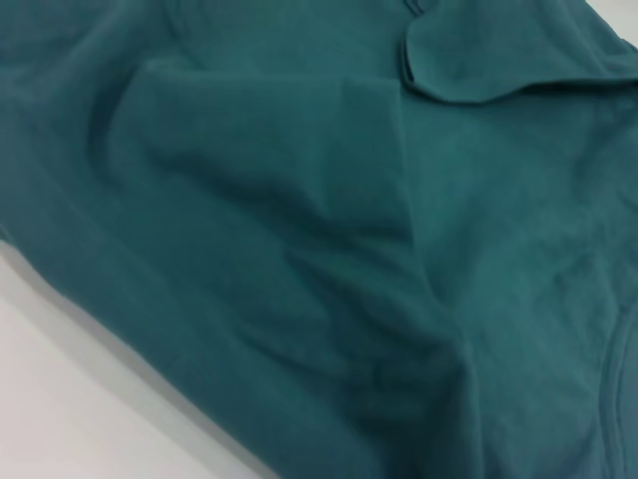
[request] Check which of the spot at pixel [133, 34] and the spot at pixel [191, 318] is farther from the camera.
[reply] The spot at pixel [133, 34].
[request] For the log: distance between the spot at pixel [136, 413] and the spot at pixel [191, 318]? Roughly is fine. Spell it out.
[reply] Three centimetres.
[request] Compare the depth of the spot at pixel [449, 160] and the spot at pixel [80, 204]; which is closer to the camera?
[reply] The spot at pixel [80, 204].
[request] Where along the depth axis is the spot at pixel [136, 413], counting from the camera? Roughly is fine. Spell it out.
[reply] Nineteen centimetres.
[request] How far off is the spot at pixel [516, 110] from the spot at pixel [80, 204]? Roughly is fine. Spell it out.
[reply] Twenty-three centimetres.
[request] Find which of the spot at pixel [516, 110] and the spot at pixel [91, 201] lies farther from the camera.
[reply] The spot at pixel [516, 110].
